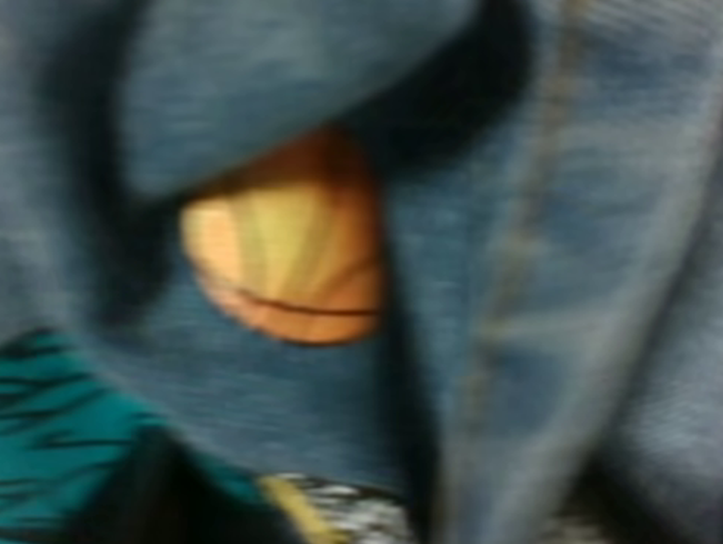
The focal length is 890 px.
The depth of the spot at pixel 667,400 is 11 centimetres.
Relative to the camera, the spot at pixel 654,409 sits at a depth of 11 centimetres.
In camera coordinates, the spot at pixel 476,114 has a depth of 10 centimetres.
